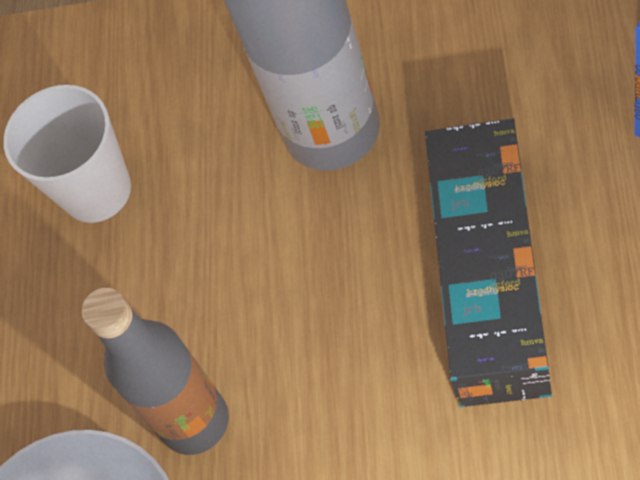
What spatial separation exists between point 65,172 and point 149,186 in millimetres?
78

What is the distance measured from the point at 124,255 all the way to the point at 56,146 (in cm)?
11.4

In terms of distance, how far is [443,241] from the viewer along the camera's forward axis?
1131 mm

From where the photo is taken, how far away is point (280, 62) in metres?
1.10

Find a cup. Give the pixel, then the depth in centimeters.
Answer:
(65, 144), 127.4 centimeters

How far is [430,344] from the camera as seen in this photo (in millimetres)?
1166

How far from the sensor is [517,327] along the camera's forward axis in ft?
3.57

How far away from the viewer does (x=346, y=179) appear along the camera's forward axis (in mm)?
1248

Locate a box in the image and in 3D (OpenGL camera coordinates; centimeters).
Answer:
(486,265), at (12.9, -2.0, -111.5)

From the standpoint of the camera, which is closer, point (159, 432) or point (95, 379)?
point (159, 432)

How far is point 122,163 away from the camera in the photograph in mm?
1248

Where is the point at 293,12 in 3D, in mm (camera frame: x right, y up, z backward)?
(-19, 165, -1049)

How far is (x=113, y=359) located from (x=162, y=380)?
0.132ft

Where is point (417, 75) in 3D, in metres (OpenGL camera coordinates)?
(0.087, 0.146, -1.281)

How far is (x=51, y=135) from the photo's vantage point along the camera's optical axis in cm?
125.7

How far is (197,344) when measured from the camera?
120.5 cm

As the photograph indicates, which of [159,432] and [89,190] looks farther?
[89,190]

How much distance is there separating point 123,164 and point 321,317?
22.3 cm
